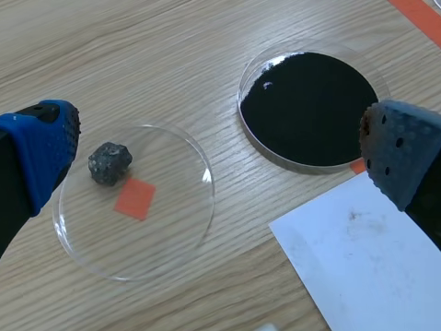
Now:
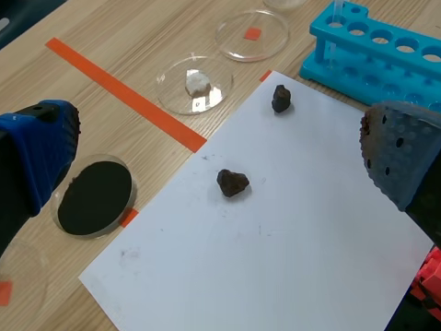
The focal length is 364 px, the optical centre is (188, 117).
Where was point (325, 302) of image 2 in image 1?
out of view
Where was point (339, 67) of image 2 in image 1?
out of view
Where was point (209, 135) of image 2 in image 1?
out of view
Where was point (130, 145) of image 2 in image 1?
[373, 45]
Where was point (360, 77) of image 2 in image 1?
out of view
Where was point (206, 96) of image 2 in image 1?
out of view
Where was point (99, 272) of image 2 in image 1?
[308, 231]
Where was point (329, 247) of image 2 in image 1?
out of view
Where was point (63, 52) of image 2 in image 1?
out of view
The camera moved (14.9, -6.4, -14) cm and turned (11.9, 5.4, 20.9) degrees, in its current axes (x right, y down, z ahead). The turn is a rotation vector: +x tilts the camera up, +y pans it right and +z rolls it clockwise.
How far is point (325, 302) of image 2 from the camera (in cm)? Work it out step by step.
Same point in image 1: out of view, so can't triangulate
Estimated depth ~ 27.0 cm
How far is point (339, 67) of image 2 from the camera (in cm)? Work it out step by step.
Same point in image 1: out of view, so can't triangulate
Estimated depth ~ 38.1 cm
